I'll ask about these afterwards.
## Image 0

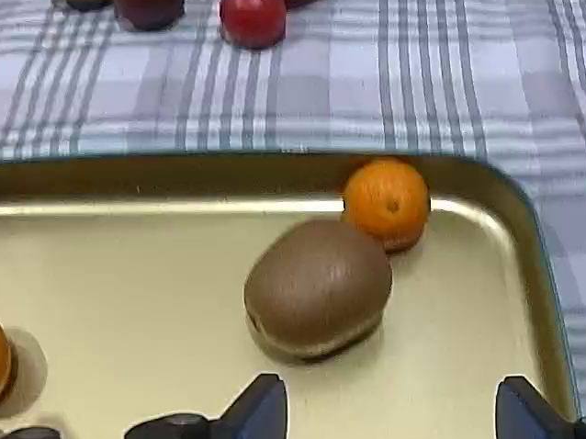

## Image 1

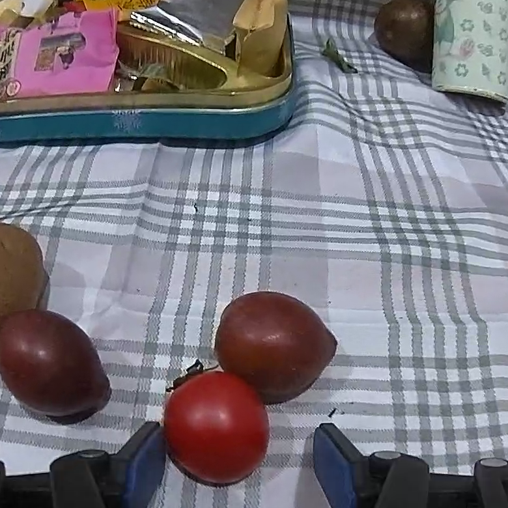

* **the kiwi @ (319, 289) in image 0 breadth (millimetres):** 61
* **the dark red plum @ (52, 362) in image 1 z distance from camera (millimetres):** 152
